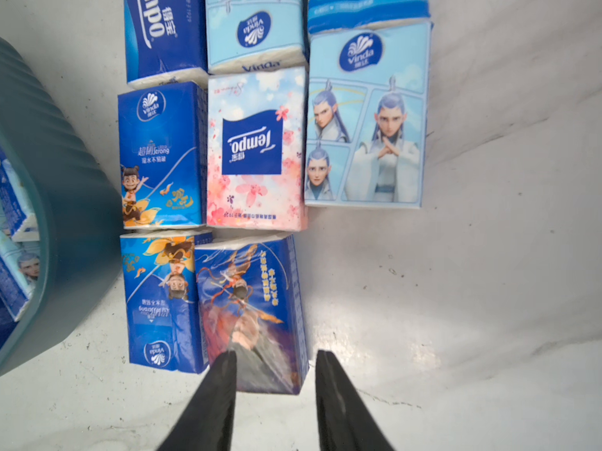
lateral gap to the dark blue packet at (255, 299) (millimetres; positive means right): -11
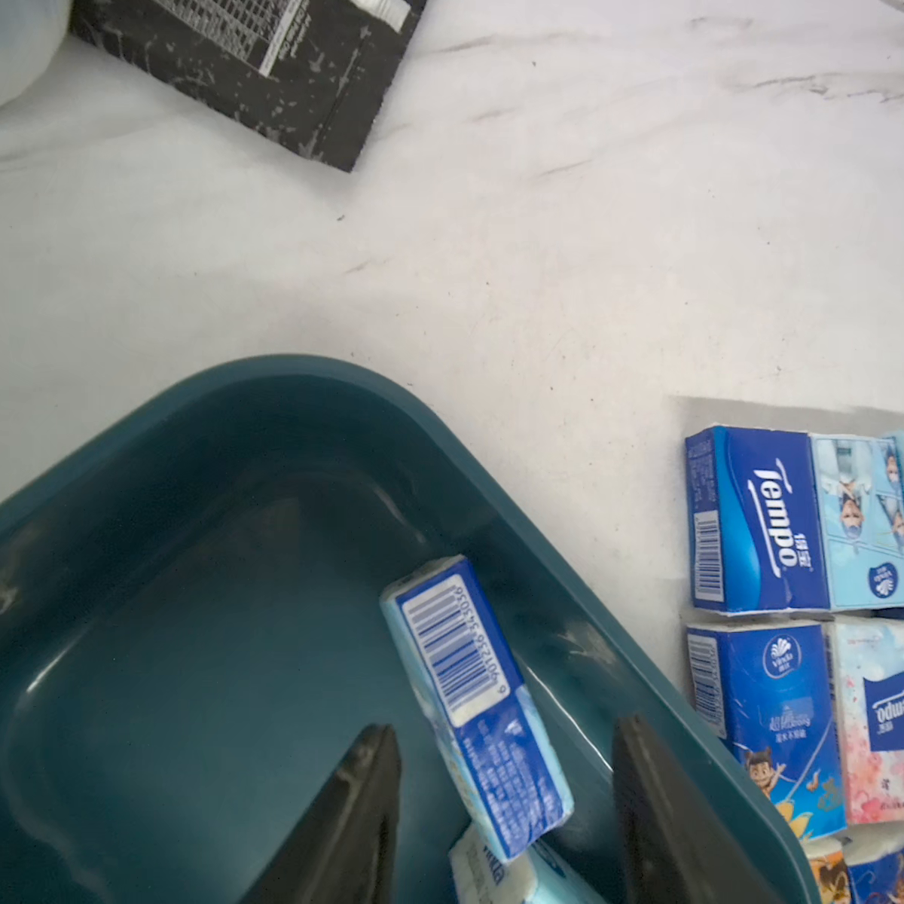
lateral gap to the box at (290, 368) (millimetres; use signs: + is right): -51
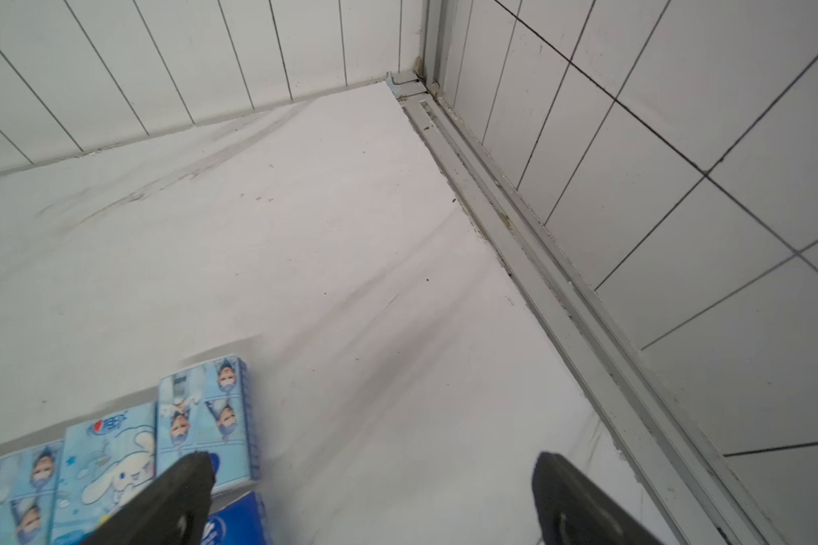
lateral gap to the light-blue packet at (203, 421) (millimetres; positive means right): -103
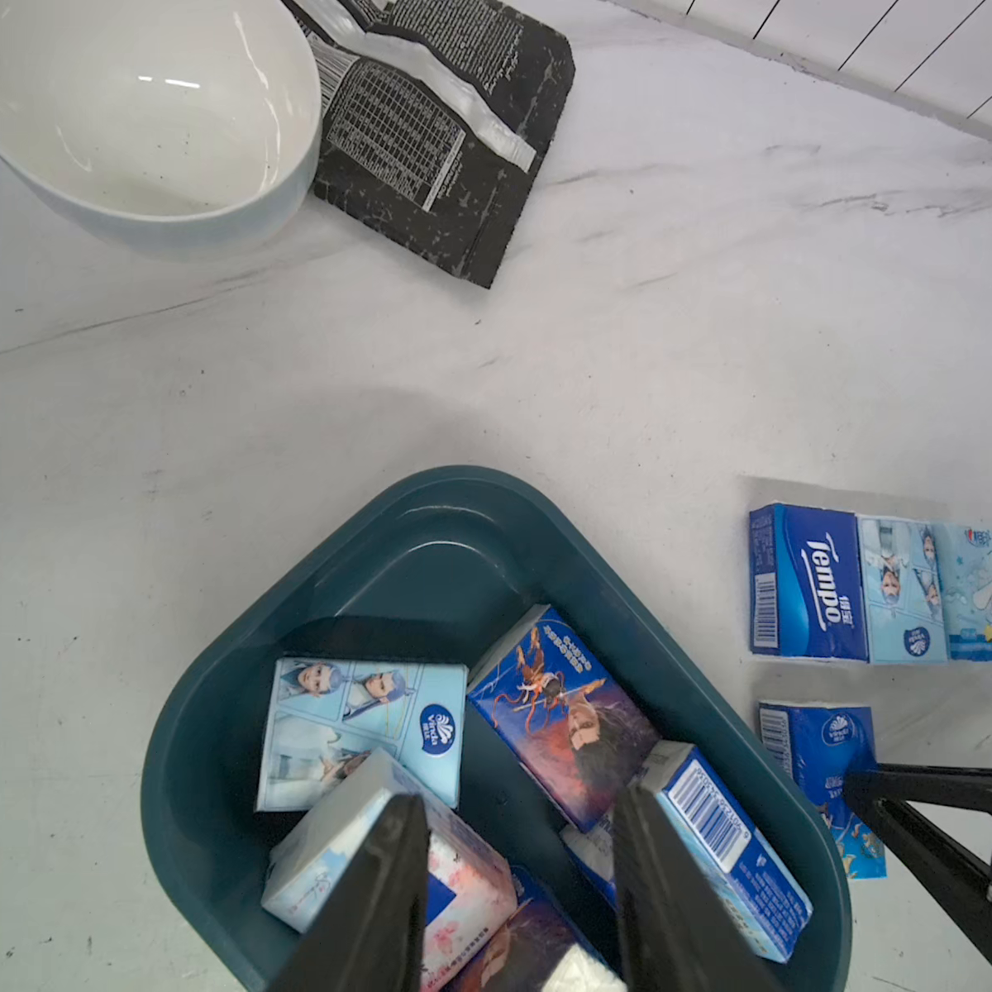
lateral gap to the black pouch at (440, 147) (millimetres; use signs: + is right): -32
